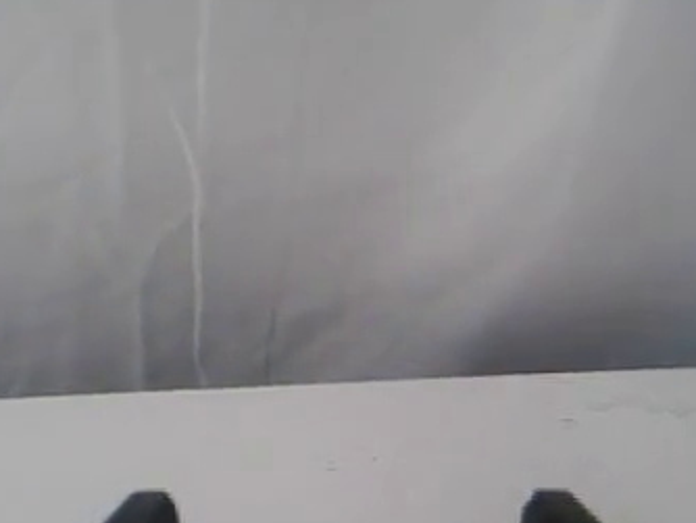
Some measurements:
1. Can you see whether point x=269, y=282 or point x=213, y=492 is farther from the camera?
point x=269, y=282
2. In this picture, how far from the camera is point x=53, y=180?
22.1 inches
3. If you measured straight from point x=53, y=180 to point x=269, y=282 with a ruler, what would you get?
5.7 inches
4. What is the true 3D distance from point x=296, y=182 to point x=61, y=299?
6.2 inches
5. So how far away from us is point x=315, y=42 in this picture?
21.1 inches
6. quick q: point x=61, y=299 under 50 inches from the cam?
yes
7. Give me the direct distance from point x=309, y=126 to point x=315, y=42.
1.9 inches
